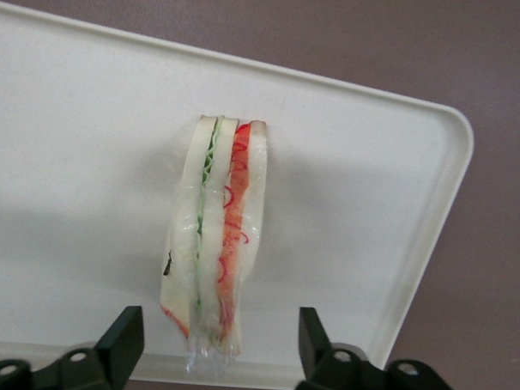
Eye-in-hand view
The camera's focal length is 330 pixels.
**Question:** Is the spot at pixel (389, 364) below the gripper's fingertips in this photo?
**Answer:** yes

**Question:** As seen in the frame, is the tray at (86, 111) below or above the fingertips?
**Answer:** above

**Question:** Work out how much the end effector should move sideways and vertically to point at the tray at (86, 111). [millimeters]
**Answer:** left: 95mm and up: 107mm

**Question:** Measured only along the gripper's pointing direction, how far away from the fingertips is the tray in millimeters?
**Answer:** approx. 76mm

